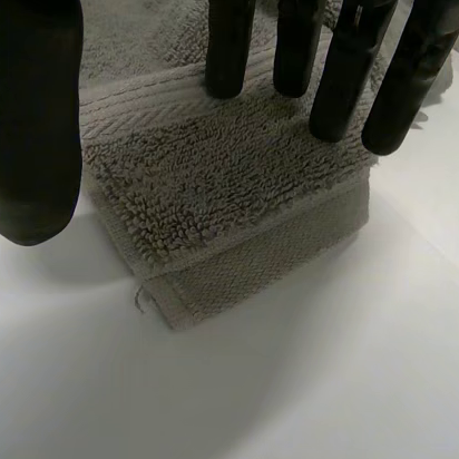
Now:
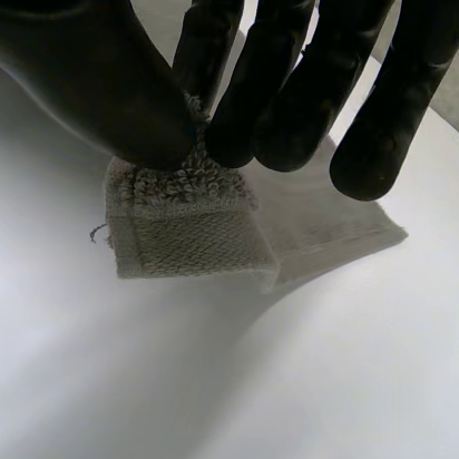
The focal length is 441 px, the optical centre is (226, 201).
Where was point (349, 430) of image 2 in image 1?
out of view
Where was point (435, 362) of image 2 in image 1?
out of view
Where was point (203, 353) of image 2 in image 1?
out of view
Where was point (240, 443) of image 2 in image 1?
out of view
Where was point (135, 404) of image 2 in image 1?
out of view
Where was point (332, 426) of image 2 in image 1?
out of view
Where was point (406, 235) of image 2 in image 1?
out of view
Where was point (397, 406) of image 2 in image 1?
out of view
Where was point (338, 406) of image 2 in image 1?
out of view
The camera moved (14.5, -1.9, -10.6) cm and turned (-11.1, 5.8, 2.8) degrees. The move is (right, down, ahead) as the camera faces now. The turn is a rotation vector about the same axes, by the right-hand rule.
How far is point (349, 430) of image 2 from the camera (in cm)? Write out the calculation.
Same point in image 1: out of view, so can't triangulate
Estimated depth ≈ 27.5 cm
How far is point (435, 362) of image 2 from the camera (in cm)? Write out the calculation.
Same point in image 1: out of view, so can't triangulate
Estimated depth ≈ 33.5 cm
